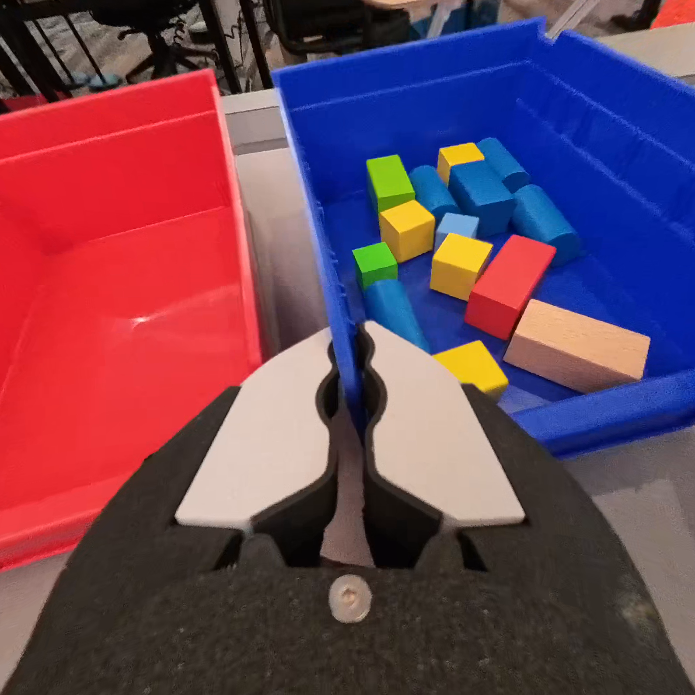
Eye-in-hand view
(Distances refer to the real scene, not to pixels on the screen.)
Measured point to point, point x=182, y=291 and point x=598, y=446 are 29 cm apart.
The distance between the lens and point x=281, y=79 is 26 cm.
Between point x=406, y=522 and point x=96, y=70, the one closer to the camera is point x=406, y=522.
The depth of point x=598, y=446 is 15 cm.
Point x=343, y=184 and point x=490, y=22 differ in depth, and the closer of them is point x=343, y=184.
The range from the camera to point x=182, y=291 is 29 cm.
